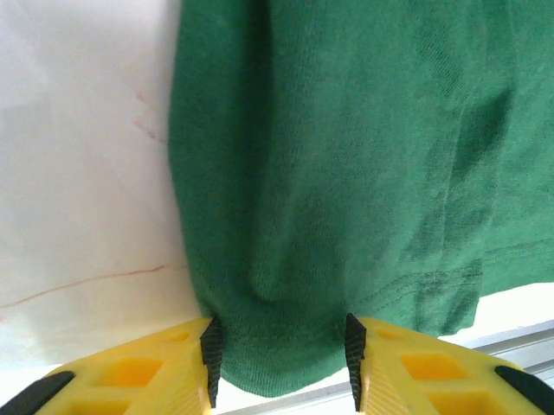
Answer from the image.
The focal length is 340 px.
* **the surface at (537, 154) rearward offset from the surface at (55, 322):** 1.5 in
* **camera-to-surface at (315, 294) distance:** 3.9 in
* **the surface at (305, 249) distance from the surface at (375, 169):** 1.2 in
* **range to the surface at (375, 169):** 3.8 in
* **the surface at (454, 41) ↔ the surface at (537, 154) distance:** 2.4 in
